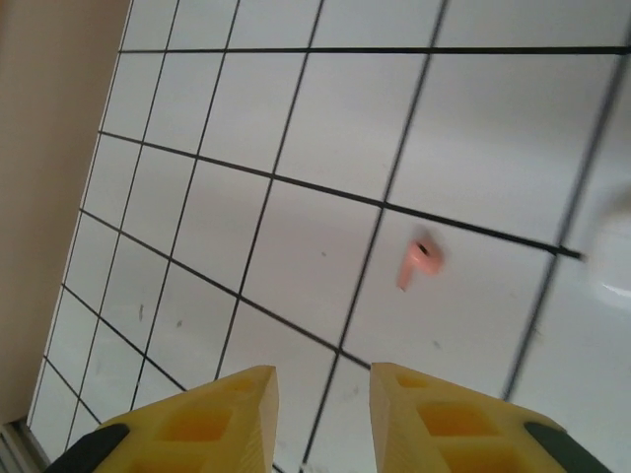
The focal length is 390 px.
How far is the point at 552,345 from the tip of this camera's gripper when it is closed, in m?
0.151

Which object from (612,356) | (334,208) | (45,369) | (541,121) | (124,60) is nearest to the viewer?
(612,356)

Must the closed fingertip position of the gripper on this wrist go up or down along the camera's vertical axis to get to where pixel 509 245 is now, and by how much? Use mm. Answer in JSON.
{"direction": "up", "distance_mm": 32}

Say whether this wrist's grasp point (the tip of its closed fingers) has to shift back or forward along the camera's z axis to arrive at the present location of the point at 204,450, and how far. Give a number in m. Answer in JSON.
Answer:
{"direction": "back", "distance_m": 0.036}

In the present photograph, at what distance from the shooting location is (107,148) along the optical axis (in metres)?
0.465

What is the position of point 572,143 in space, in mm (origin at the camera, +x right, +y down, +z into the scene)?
(129, -49, 193)

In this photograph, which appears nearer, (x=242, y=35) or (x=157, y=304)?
(x=242, y=35)

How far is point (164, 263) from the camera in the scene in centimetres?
37.7

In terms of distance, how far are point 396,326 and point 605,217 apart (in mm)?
121

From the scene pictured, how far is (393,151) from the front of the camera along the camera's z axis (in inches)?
9.79

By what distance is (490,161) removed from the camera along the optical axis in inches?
8.45

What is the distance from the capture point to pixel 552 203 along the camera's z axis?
19.5 cm

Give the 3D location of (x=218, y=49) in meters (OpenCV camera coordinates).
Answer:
(-0.091, -0.179, 0.363)

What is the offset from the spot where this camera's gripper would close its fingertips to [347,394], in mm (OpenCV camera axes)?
(19, 65, 158)

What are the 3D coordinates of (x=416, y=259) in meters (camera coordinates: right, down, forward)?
(0.060, 0.011, 0.230)

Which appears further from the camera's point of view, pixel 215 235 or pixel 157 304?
pixel 157 304

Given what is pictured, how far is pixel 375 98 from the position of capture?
0.855 ft

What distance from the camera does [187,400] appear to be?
0.234ft

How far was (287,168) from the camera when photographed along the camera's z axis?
0.980ft

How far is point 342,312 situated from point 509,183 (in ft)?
0.416

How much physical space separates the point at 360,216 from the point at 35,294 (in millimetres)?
511

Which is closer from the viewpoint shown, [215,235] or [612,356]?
[612,356]

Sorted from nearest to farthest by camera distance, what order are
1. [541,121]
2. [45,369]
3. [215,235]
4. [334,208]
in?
[541,121]
[334,208]
[215,235]
[45,369]

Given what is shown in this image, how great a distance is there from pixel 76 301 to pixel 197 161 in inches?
10.19

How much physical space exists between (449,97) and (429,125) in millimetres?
19

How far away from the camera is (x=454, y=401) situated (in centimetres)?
7.0

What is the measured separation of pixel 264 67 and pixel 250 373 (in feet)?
0.976
